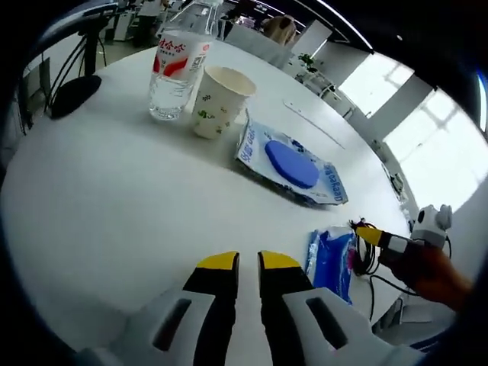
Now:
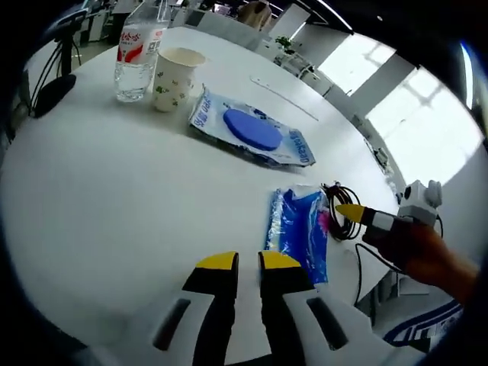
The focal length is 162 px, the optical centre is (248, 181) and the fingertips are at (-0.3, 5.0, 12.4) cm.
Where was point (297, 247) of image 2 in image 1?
[328, 284]
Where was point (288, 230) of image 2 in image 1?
[322, 269]
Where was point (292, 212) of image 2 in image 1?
[326, 251]
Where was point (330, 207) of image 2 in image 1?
[356, 245]
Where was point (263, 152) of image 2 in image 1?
[304, 192]
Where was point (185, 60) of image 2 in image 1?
[231, 83]
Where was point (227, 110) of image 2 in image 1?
[269, 141]
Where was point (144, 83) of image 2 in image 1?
[183, 102]
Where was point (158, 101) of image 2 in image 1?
[199, 127]
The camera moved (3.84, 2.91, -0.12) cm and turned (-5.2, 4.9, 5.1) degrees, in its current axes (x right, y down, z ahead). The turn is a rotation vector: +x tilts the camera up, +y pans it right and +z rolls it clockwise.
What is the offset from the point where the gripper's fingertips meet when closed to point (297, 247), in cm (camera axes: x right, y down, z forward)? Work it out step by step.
Same point in image 1: (328, 284)
Lens distortion: too large to triangulate
Depth ≈ 17.2 cm
Right of the camera ≈ 5.7 cm
Down from the camera ≈ 7.7 cm
Offset = (right, down, depth) - fingertips = (5.7, 7.7, 17.2) - (-0.3, 5.0, 12.4) = (6.0, 2.7, 4.8) cm
Would closing now pinch that exact spot? no
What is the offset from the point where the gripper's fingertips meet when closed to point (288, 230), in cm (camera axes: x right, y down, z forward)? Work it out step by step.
Same point in image 1: (322, 269)
Lens distortion: too large to triangulate
Depth ≈ 18.4 cm
Right of the camera ≈ 4.8 cm
Down from the camera ≈ 5.9 cm
Offset = (right, down, depth) - fingertips = (4.8, 5.9, 18.4) - (-0.3, 5.0, 12.4) = (5.1, 0.9, 6.0) cm
Would closing now pinch that exact spot? no
